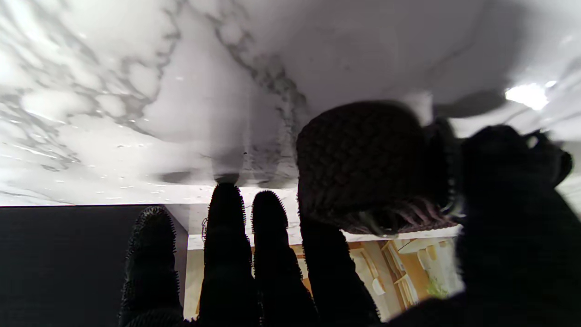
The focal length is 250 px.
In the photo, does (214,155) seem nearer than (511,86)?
No

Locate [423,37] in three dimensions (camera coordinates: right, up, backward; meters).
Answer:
(0.034, 0.032, -0.065)

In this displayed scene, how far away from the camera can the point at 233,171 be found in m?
0.14

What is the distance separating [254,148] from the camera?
4.45 inches

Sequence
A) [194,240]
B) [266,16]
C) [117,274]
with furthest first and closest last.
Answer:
[194,240] > [117,274] > [266,16]

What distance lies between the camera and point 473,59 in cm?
7.3

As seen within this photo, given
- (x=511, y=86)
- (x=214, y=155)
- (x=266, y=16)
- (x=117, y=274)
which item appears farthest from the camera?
(x=117, y=274)

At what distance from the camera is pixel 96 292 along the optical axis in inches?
5.93

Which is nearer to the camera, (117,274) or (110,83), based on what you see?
(110,83)

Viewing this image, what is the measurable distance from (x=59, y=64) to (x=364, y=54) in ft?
0.26

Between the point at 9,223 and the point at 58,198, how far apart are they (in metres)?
0.04

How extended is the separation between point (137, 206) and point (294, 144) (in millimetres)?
135

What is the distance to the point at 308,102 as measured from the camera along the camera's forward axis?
0.09m

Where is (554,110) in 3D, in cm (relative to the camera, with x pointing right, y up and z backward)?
(10.8, 2.2, -10.4)

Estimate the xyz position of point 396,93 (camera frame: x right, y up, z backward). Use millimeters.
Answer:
(34, 23, -82)

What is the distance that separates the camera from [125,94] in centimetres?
7.3

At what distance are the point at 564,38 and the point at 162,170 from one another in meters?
0.16

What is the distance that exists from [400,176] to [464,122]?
0.06 metres

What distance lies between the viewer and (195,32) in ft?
0.19

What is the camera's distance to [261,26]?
0.06 metres

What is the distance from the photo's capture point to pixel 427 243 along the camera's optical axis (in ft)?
3.56

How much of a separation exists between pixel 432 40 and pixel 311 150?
0.148 feet
